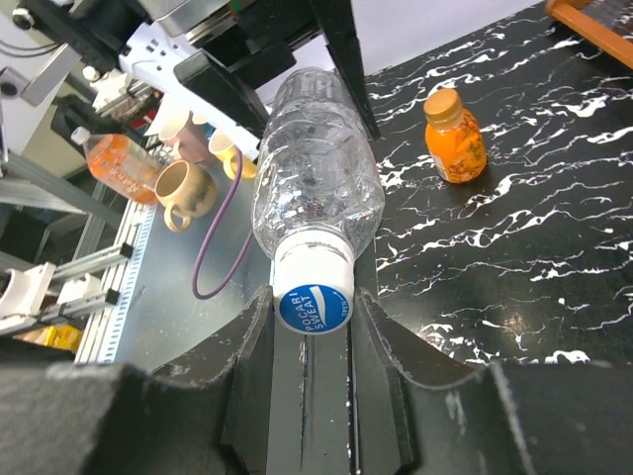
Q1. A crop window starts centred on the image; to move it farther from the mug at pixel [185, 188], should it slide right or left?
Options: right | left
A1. right

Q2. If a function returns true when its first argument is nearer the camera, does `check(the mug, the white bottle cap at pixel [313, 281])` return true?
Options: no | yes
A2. no

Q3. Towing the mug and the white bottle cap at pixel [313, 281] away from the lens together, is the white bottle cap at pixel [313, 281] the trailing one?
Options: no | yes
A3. yes

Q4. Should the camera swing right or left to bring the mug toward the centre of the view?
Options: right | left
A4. left

